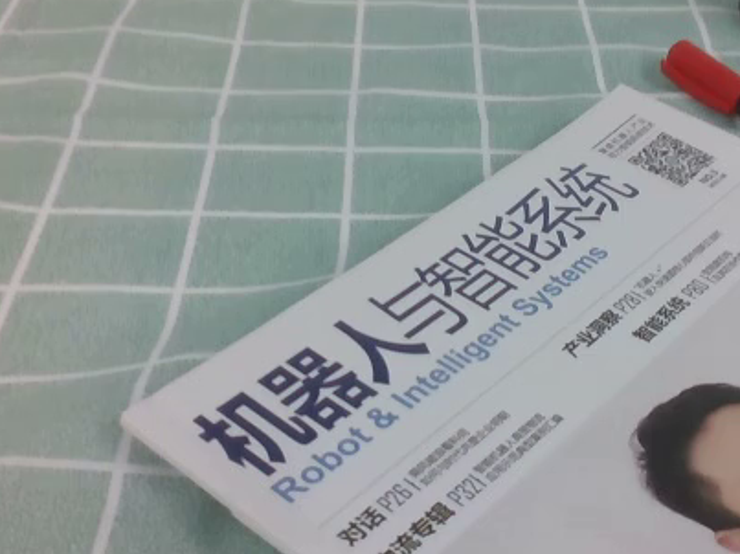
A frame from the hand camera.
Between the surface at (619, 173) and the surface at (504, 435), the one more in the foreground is the surface at (504, 435).
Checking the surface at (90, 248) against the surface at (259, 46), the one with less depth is the surface at (90, 248).
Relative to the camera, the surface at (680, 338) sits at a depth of 270 millimeters.
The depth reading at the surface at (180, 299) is 300 millimeters.
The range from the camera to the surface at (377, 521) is 228 millimeters.
